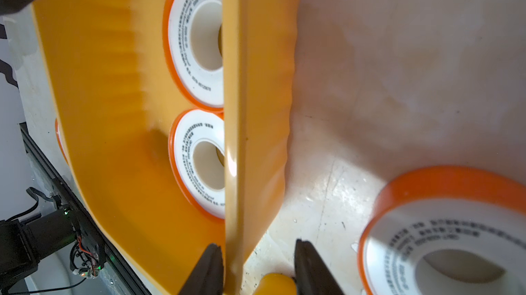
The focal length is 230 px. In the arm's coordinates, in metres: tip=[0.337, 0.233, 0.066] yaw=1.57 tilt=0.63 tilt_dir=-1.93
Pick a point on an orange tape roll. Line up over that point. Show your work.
Orange tape roll: pixel (482, 236)
Spot straight below the gripper: (310, 196)
Offset right in the picture ≈ 0.068 m
Offset up in the picture ≈ 0.022 m (measured parallel to the ground, though from here the point appears below the landing spot)
Picture right, in the arm's axes = (cos(yaw), sin(yaw)) = (cos(1.57), sin(1.57)) = (0.001, 1.000)
Picture up, in the arm's axes = (-sin(yaw), cos(yaw)) = (-1.000, 0.001)
Move = offset right * picture right + offset up * picture up = 0.068 * (0.001, 1.000) + 0.022 * (-1.000, 0.001) = (-0.022, 0.068) m
New position = tip + move = (0.337, 0.233) + (-0.022, 0.068) = (0.315, 0.301) m
Distance to move = sqrt((-0.022)^2 + 0.068^2) = 0.071 m
Lined up before the move (within 0.02 m)? 0.071 >= 0.02, so no
